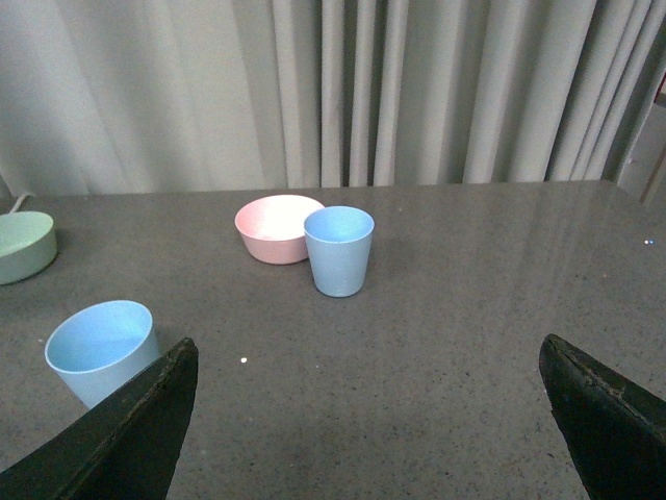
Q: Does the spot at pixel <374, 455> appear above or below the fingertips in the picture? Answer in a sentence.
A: The spot at pixel <374, 455> appears below the fingertips in the picture.
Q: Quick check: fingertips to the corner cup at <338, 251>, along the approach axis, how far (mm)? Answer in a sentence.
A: The axial distance from the jaws to the corner cup at <338, 251> is 296 millimeters.
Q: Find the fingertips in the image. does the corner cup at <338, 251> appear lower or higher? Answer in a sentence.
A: In the image, the corner cup at <338, 251> appears higher than the fingertips.
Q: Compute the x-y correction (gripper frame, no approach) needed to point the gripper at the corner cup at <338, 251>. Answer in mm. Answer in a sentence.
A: The sideways and vertical offset from the gripper's axis to the corner cup at <338, 251> is 3 millimeters left and 141 millimeters down.
